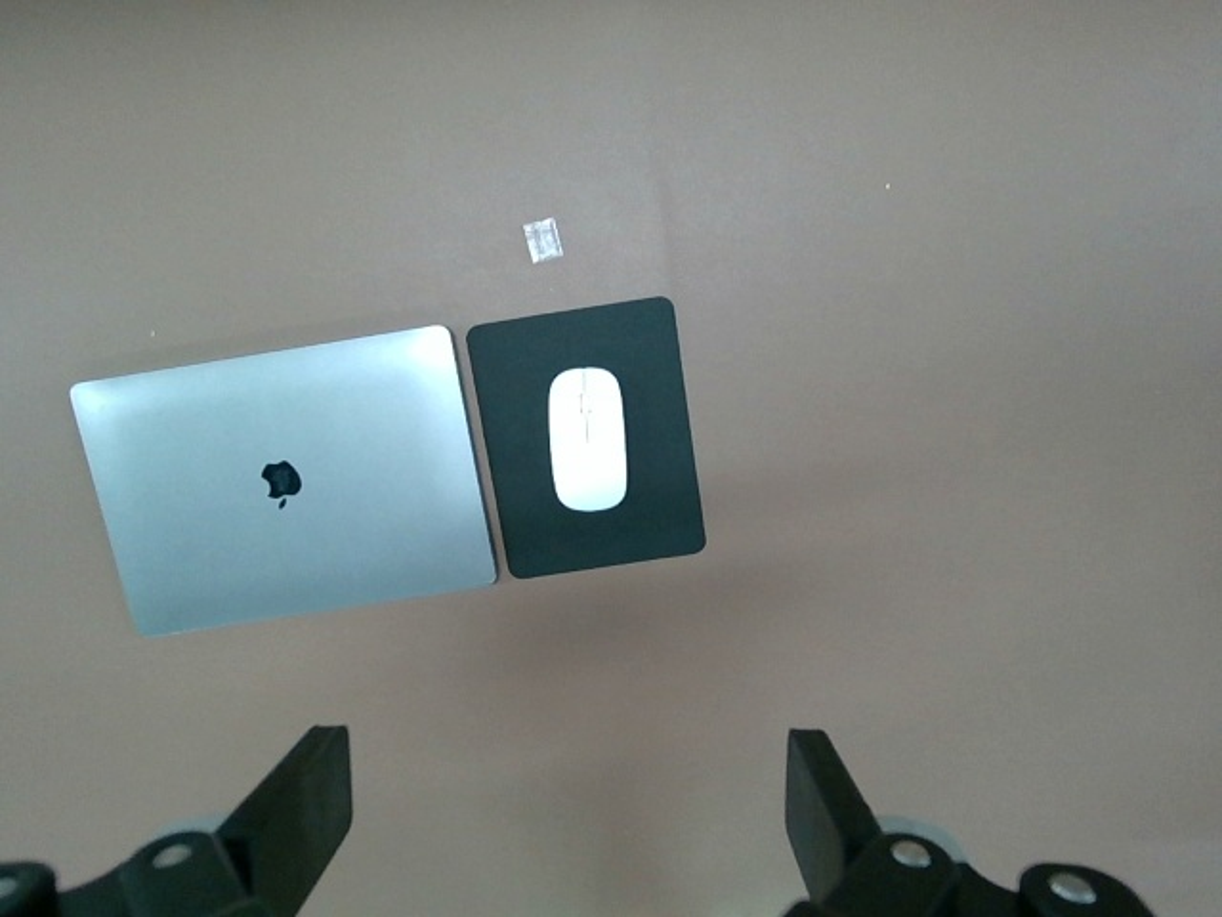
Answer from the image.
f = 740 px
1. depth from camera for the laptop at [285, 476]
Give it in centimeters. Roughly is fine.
59 cm
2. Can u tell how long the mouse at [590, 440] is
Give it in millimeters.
111 mm
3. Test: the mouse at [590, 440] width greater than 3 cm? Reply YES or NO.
YES
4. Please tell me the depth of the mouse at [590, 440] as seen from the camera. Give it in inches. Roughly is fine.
23 in
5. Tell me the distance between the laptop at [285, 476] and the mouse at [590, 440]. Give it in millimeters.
246 mm
